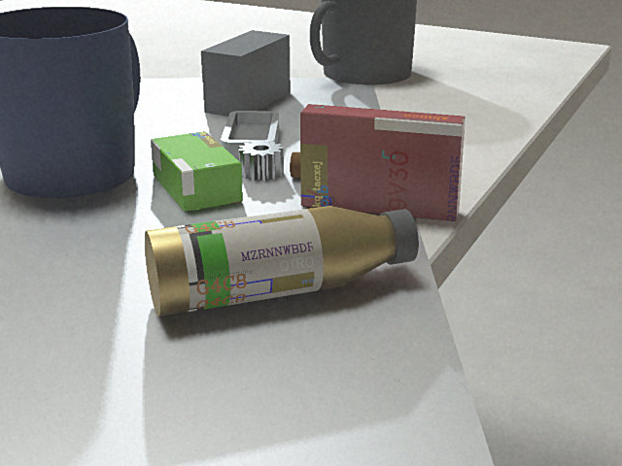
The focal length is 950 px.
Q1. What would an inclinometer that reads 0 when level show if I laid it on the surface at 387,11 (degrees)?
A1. 89°.

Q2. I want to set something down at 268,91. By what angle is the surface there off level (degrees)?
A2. 90°.

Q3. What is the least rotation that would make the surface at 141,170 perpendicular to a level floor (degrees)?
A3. 90°.

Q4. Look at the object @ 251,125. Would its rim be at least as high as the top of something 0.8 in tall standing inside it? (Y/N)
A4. N.

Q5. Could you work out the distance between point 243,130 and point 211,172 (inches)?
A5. 5.7 in.

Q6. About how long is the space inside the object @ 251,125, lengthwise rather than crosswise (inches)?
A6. 2.6 in.

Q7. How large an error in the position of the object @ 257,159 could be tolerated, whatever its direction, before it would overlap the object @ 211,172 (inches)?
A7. 0.6 in.

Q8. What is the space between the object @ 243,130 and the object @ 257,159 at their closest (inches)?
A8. 0.4 in.

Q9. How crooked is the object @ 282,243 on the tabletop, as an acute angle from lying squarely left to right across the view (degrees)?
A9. 18°.

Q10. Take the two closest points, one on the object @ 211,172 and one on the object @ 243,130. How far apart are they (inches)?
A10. 0.8 in.

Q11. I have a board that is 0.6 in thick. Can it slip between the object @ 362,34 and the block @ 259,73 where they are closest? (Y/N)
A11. Y.

